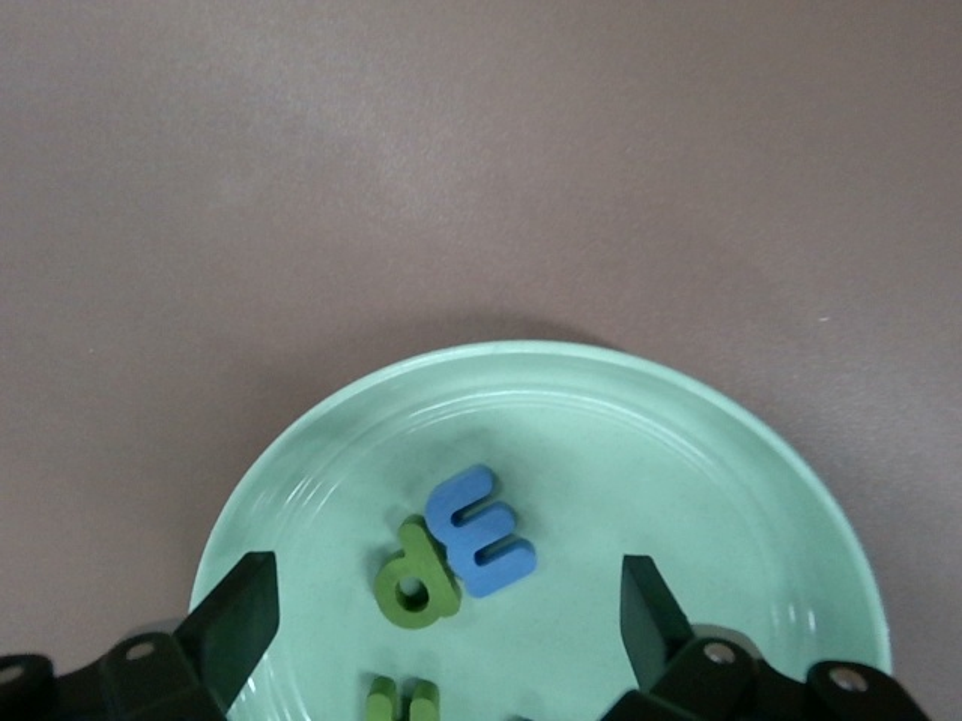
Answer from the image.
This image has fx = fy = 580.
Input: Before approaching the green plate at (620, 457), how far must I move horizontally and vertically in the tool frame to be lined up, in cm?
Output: 5.1 to the right / 3.3 up
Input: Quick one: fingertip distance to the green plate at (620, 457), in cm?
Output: 6.3
